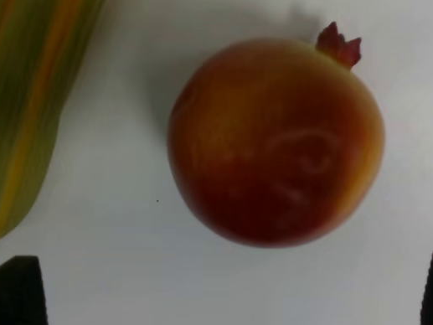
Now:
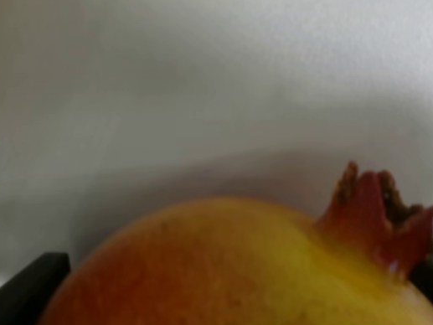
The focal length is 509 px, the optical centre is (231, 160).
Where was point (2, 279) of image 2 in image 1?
[133, 124]
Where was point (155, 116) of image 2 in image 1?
[223, 26]
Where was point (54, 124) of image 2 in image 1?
[173, 31]
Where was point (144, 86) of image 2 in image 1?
[219, 10]
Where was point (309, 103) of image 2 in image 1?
[300, 19]
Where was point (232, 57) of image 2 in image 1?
out of view
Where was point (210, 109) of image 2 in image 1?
[251, 22]
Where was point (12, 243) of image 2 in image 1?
[142, 101]
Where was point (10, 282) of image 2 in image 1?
on the gripper
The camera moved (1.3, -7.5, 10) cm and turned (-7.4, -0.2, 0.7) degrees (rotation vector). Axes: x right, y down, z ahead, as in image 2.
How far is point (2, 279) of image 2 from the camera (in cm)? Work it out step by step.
Match in image 1: (133, 124)
Lens distortion: small
With the camera's turn undone = (133, 124) rotated by (7.4, 0.2, -0.7) degrees = (132, 58)
Parallax in y = 58 - 279 = -221 px
Pixels from centre = 58 - 160 = -102 px
Depth = (focal length * move down - pixels from centre * move ahead) / parallax = (509 * (-7.5) - (-102) * 10) / (-221) = (-3817.5 - (-1020)) / (-221) = -2797.5 / (-221) = 12.7 cm
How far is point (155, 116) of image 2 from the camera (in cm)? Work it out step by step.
Match in image 1: (223, 26)
Lens distortion: small
With the camera's turn undone = (223, 26) rotated by (7.4, 0.2, -0.7) degrees = (222, -47)
Parallax in y = -47 - 116 = -163 px
Pixels from centre = -47 - 160 = -207 px
Depth = (focal length * move down - pixels from centre * move ahead) / parallax = (509 * (-7.5) - (-207) * 10) / (-163) = (-3817.5 - (-2070)) / (-163) = -1747.5 / (-163) = 10.7 cm
